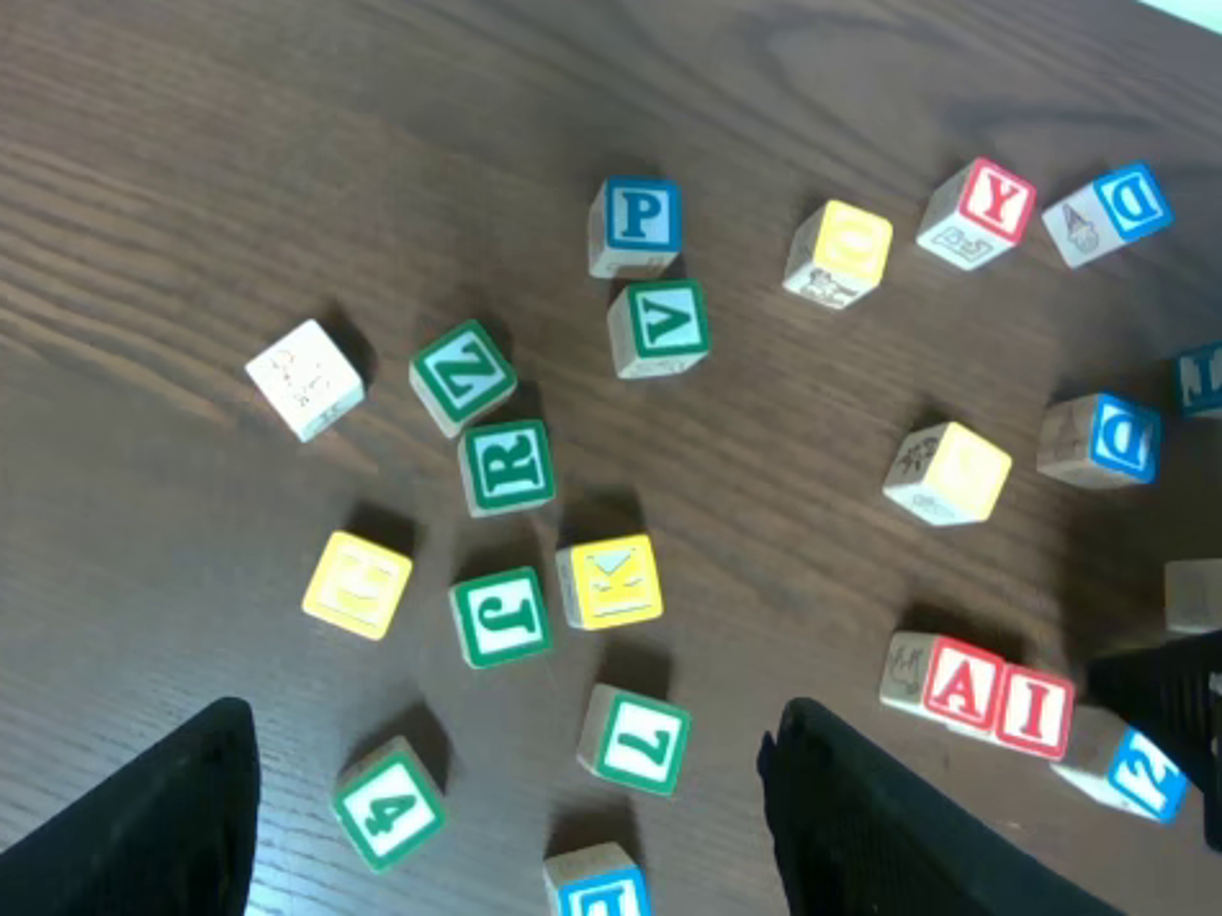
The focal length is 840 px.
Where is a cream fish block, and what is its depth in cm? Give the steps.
Pixel: (842, 243)
Opposite edges: (821, 301), (856, 210)
Size in the image = √((856 − 821)² + (301 − 210)²) = 97 px
True size ≈ 3.8 cm
Depth = focal length × true size ÷ size in the image = 840 × 3.8 ÷ 97 = 32.9 cm
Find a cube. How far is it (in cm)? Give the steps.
Pixel: (636, 726)
Opposite edges: (585, 726), (684, 755)
Size in the image = √((684 − 585)² + (755 − 726)²) = 103 px
True size ≈ 3.6 cm
Depth = focal length × true size ÷ size in the image = 840 × 3.6 ÷ 103 = 29.4 cm
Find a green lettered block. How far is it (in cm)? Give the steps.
Pixel: (497, 605)
Opposite edges: (459, 629), (544, 608)
Size in the image = √((544 − 459)² + (629 − 608)²) = 88 px
True size ≈ 3.1 cm
Depth = focal length × true size ÷ size in the image = 840 × 3.1 ÷ 88 = 29.6 cm
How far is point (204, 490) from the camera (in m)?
0.316
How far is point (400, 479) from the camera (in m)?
0.327
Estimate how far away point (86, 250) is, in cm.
32.6
